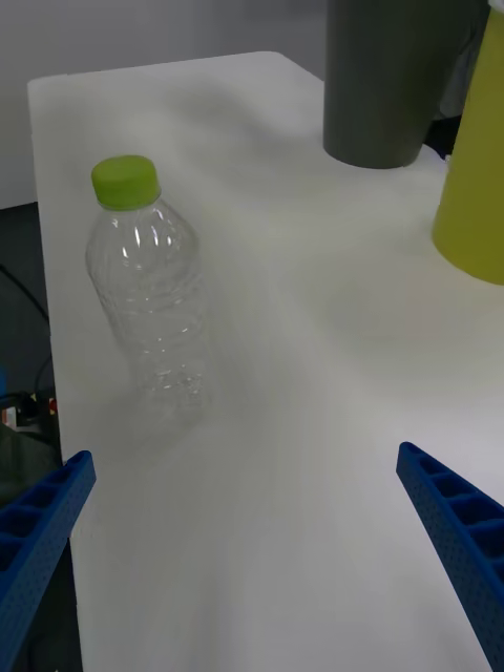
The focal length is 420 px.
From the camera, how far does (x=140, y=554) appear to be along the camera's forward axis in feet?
0.865

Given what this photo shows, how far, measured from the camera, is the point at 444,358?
1.244 ft

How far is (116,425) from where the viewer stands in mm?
328

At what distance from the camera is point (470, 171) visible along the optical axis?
0.404m

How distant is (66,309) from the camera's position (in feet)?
1.373

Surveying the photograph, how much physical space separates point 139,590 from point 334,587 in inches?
4.72

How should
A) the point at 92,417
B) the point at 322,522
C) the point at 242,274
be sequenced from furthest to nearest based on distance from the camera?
1. the point at 242,274
2. the point at 92,417
3. the point at 322,522

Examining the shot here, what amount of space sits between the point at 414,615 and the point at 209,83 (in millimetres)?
981

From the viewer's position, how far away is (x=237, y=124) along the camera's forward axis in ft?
2.424

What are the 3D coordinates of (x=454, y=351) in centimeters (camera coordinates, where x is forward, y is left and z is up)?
(38.5, -19.4, -1.0)

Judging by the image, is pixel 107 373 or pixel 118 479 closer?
pixel 118 479

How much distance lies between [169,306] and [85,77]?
3.102 feet

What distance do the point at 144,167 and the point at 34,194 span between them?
2.001 metres

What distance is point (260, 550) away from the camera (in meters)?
0.267

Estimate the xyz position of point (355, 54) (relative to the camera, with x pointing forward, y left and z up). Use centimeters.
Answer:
(52.4, -13.8, 36.8)

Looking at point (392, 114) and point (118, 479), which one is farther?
point (392, 114)

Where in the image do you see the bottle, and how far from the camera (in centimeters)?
(152, 306), 23.2 centimeters

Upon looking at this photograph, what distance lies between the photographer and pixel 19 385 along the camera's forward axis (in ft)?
4.088

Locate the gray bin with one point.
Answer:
(383, 85)
